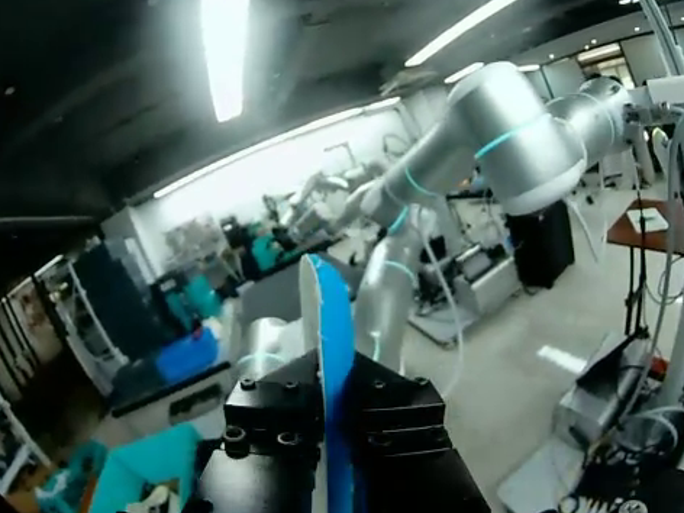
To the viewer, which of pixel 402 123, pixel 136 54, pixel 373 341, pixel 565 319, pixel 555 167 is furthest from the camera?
pixel 402 123

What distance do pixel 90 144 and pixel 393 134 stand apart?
5.248 meters

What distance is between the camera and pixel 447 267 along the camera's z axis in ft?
7.619

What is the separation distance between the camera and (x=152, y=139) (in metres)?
3.725

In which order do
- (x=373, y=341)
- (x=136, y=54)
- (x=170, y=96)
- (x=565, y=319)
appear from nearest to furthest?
(x=373, y=341), (x=565, y=319), (x=136, y=54), (x=170, y=96)

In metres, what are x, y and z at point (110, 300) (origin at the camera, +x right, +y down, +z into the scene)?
(-1.364, 0.279, 1.427)

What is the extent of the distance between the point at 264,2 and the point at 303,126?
10.346 feet

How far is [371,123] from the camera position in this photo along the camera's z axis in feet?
18.202

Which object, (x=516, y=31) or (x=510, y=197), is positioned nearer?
(x=510, y=197)

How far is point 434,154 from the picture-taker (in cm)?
40.1

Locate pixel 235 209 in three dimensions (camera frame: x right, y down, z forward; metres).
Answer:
(-1.888, -0.828, 5.172)

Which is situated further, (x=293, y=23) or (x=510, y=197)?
(x=293, y=23)

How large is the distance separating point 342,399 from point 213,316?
201.8cm

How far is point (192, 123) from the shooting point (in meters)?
3.894

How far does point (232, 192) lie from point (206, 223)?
73.3 cm

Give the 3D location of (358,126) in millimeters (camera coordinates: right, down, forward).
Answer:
(331, -2470, 5487)

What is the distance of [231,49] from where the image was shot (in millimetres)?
1675

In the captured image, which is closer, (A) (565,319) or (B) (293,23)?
(A) (565,319)

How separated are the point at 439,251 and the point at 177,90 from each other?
3.306 m

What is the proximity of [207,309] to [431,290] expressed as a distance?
5.442 ft

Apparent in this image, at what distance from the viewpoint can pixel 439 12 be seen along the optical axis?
9.438 feet

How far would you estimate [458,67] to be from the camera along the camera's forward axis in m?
4.968

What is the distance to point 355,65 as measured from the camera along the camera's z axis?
4168 millimetres
